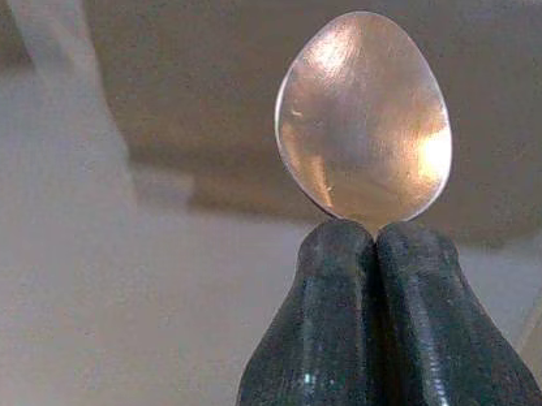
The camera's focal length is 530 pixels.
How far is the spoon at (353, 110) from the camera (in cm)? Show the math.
True span ≈ 5.1 cm
Endpoints: (308, 42), (421, 211)
Span in pixels = sqrt((421 - 308)^2 + (211 - 42)^2) = 203 px
Distance from the camera = focal length * true span / span in pixels = 530 * 5.1 / 203 = 13.3 cm
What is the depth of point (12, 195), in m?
0.370
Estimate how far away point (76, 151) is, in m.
0.343
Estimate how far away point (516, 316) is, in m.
0.415
